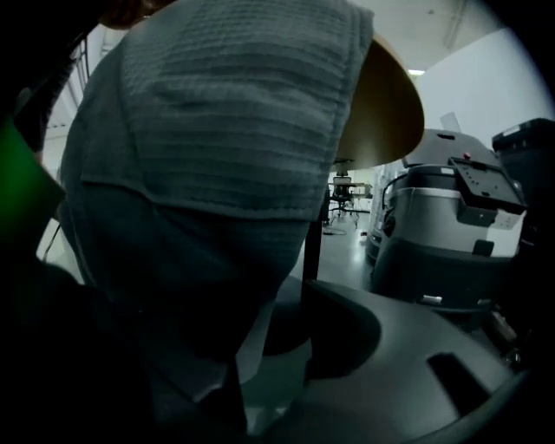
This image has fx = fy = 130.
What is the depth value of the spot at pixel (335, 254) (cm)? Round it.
116 centimetres
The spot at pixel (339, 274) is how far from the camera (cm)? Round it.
85 centimetres
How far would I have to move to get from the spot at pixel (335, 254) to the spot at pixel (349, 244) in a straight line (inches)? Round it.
13 inches
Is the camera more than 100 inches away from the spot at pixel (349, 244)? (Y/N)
N
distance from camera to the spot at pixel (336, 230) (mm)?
1925 millimetres
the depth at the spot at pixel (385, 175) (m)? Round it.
0.86 metres
